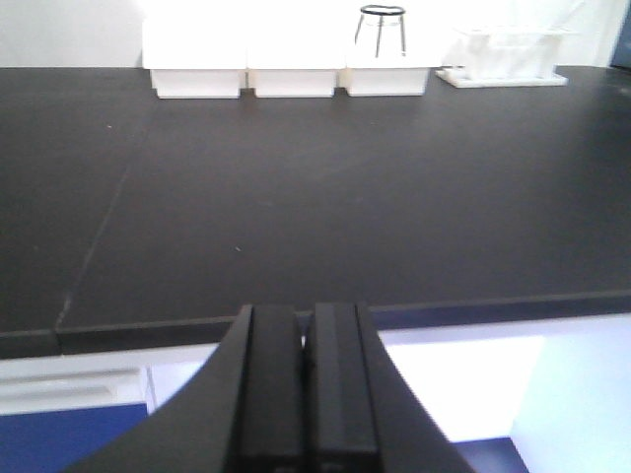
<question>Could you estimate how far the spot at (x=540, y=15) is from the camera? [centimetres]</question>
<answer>100.4 centimetres</answer>
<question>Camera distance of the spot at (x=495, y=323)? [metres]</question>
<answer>0.392 metres</answer>
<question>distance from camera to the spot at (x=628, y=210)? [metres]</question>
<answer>0.504 metres</answer>
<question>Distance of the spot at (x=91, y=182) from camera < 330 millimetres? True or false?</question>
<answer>false</answer>
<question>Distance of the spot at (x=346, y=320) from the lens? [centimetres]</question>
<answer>10.9 centimetres</answer>
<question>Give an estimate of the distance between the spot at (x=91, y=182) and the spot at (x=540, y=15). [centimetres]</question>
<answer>93.5 centimetres</answer>
